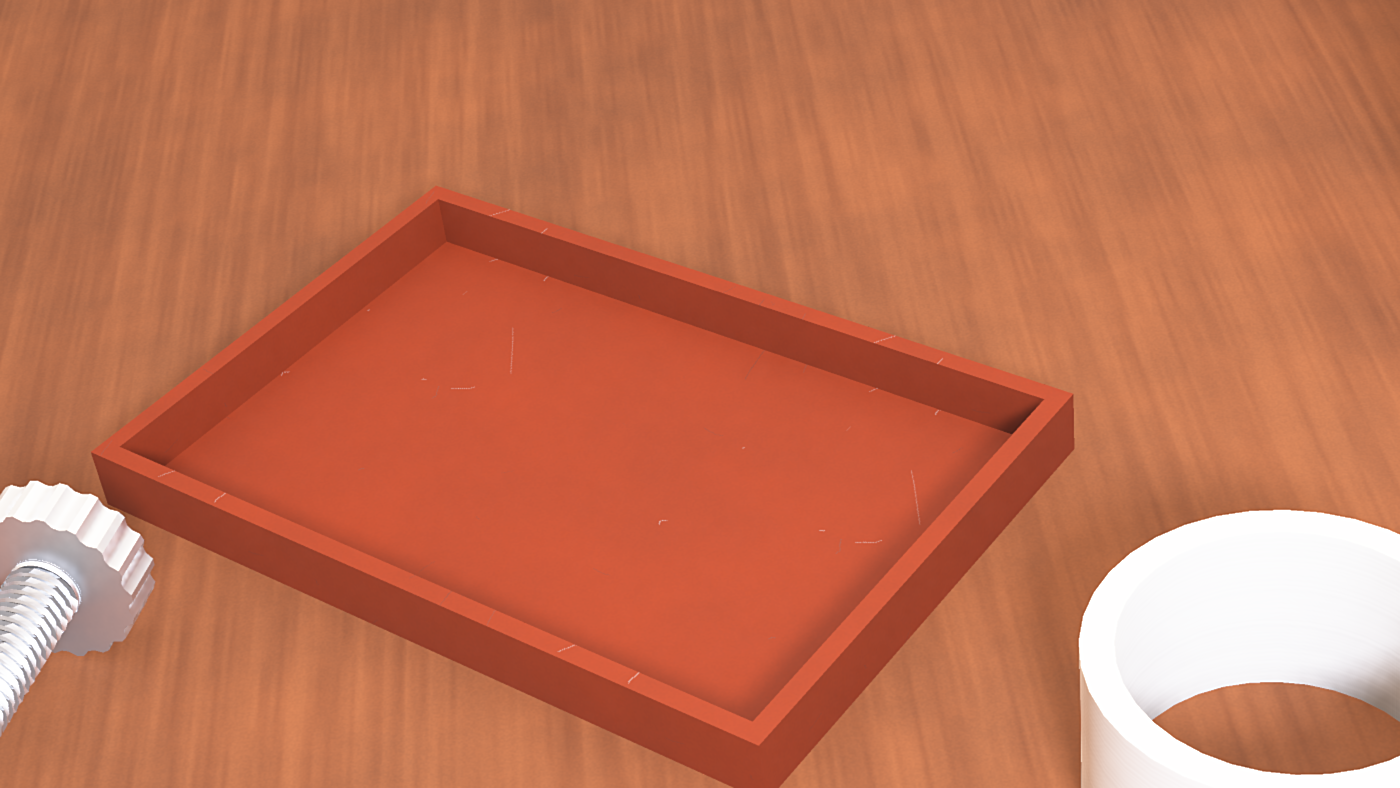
**Question:** Estimate how far from the lens the tray at 598,476 is. Measure in cm. Answer in JSON.
**Answer:** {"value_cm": 68.8}

**Question:** Which sits further from the lens, point 191,411 or point 788,669? Answer in JSON.
**Answer:** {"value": "point 191,411"}

**Question:** Is point 1008,410 nearer than 40 cm to the camera or not? Answer in JSON.
**Answer:** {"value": false}

**Question:** Between point 1366,540 and point 1108,512, which is further from where the shot was taken? Answer in JSON.
**Answer:** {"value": "point 1108,512"}

**Question:** please estimate depth for point 1228,601
Measure in cm. Answer in JSON.
**Answer:** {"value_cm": 58.8}

